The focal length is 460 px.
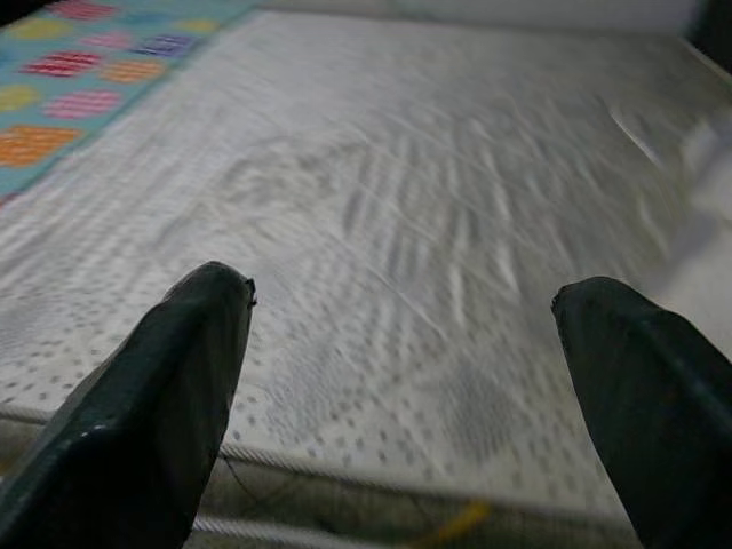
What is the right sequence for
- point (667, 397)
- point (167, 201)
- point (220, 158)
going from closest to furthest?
point (667, 397), point (167, 201), point (220, 158)

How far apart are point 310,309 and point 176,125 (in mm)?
504

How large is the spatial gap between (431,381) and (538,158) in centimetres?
48.5

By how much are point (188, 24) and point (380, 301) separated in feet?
3.585

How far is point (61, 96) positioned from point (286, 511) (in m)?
0.885

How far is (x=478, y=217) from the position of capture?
625 millimetres

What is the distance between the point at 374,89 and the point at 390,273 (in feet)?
1.786

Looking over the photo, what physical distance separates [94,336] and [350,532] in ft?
1.001

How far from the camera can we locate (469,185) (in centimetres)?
68.3

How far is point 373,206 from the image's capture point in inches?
24.92

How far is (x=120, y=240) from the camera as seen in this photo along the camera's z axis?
0.564 meters

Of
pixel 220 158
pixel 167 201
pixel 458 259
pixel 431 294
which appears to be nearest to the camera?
pixel 431 294

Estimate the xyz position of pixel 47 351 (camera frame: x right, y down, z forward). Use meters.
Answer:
(-0.304, 0.079, 0.440)

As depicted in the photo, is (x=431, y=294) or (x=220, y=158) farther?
(x=220, y=158)

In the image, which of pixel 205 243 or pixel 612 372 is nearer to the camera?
pixel 612 372

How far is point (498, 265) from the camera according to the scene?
1.815ft

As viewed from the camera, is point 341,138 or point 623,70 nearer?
point 341,138

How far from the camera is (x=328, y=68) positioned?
40.16 inches

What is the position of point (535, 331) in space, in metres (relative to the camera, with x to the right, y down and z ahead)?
(0.176, 0.064, 0.480)

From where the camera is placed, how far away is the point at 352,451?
14.92 inches

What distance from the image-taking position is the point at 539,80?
101.3 centimetres

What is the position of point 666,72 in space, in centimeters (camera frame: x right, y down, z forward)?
(69.5, -45.5, 107.1)

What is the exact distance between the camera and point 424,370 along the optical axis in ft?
1.441
